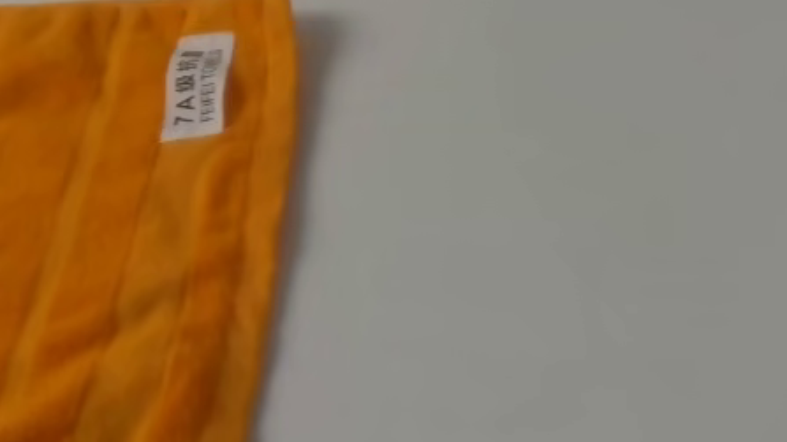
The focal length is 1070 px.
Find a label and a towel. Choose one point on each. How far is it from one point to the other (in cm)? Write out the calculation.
Label: at (199, 64), depth ≈ 51.8 cm
Towel: at (124, 129), depth ≈ 49.2 cm
Difference in the image plane ≈ 4.3 cm
Depth difference = 51.8 - 49.2 = 2.6 cm
Total distance = √(difference in the image plane² + depth difference²) = √(4.3² + 2.6²) = 5.0 cm
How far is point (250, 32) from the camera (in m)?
0.536
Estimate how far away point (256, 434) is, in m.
0.399
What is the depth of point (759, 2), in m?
0.569
